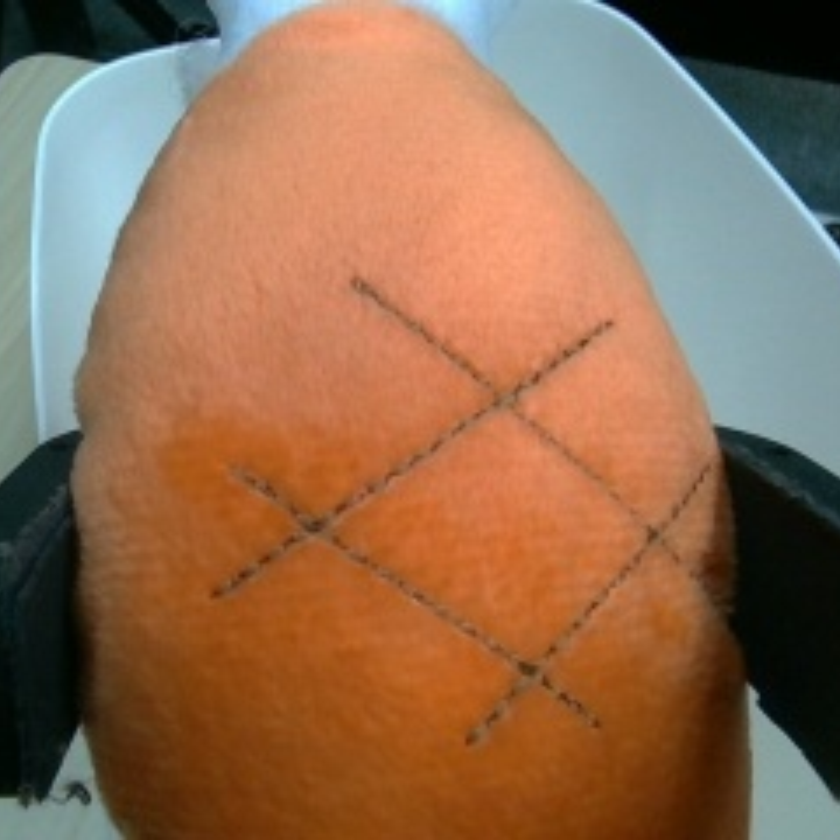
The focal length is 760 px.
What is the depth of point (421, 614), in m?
0.066
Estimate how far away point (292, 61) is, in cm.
8.1
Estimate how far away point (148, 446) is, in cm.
6.9
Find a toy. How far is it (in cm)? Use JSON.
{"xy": [404, 456], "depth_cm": 6.7}
